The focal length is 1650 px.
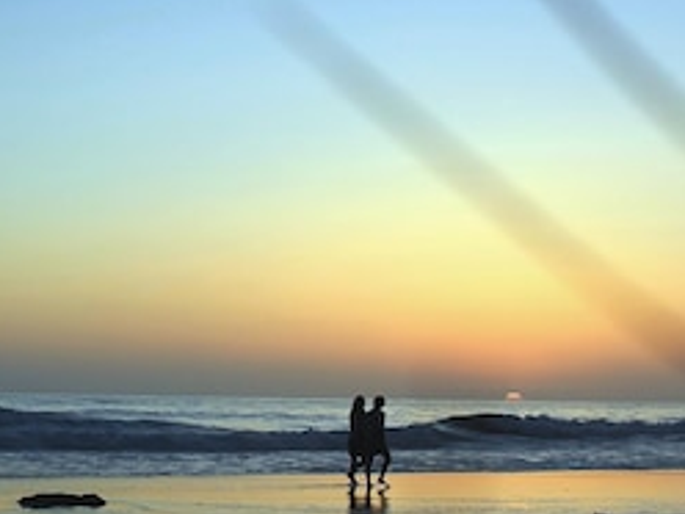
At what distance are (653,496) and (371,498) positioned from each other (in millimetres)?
5651

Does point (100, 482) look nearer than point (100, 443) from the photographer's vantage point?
Yes

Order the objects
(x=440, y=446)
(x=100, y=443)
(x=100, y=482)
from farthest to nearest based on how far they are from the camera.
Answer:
(x=440, y=446), (x=100, y=443), (x=100, y=482)

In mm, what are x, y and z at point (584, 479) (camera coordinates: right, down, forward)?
(5321, 4944, 37628)

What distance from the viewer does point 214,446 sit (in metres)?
49.1

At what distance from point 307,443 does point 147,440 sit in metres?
6.08

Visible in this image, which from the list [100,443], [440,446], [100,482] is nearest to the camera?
[100,482]

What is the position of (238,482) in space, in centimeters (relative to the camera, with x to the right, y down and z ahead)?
(-206, 447, 3280)

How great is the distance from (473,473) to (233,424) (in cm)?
3317

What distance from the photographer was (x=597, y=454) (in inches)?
2041

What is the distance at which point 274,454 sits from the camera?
45862 mm

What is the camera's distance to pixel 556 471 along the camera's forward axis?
42.1 metres

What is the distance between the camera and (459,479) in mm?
36992

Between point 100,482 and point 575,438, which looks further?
point 575,438

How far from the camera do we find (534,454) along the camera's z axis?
2036 inches

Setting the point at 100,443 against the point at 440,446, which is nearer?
the point at 100,443

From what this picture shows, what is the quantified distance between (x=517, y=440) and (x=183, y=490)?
31.8 meters

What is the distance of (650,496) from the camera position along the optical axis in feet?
102

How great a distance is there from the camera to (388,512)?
25527mm

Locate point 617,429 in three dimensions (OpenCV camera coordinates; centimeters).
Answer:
(1064, 675, 6627)

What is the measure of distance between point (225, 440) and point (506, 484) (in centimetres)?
1716

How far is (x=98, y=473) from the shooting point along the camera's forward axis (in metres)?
35.0

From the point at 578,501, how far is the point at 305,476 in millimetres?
8042
